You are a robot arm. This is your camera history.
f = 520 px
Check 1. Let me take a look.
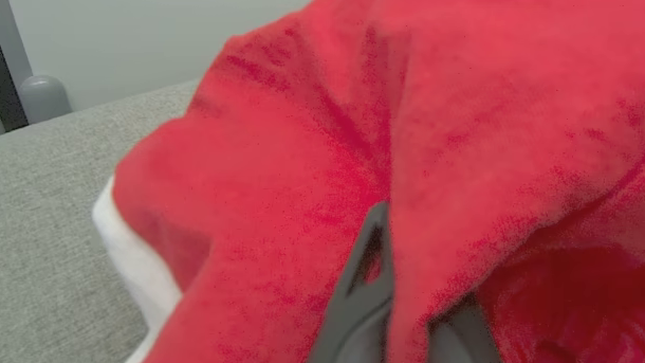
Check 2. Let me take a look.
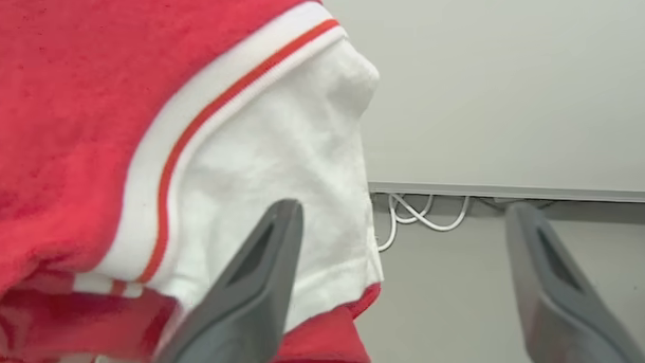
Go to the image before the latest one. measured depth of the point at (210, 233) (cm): 11
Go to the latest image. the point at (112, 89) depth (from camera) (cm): 14
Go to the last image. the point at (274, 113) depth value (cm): 16
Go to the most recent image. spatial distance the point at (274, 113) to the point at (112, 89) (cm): 4
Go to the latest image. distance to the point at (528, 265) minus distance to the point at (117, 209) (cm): -5
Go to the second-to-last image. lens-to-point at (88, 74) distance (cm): 57
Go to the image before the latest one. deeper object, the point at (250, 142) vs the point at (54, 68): point at (54, 68)
